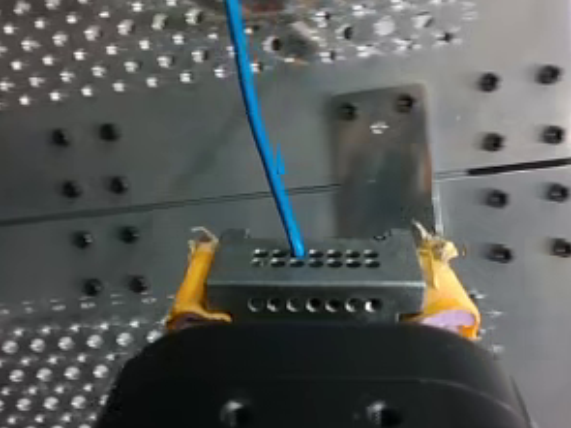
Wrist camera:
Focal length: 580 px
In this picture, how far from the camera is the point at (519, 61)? 31.4 centimetres.
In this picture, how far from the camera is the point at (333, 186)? 34.8 centimetres.
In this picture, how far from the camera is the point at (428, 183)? 33.1 centimetres.
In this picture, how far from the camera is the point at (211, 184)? 34.6 centimetres.
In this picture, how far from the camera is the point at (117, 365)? 37.3 centimetres.
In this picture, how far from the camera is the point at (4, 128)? 36.6 centimetres.
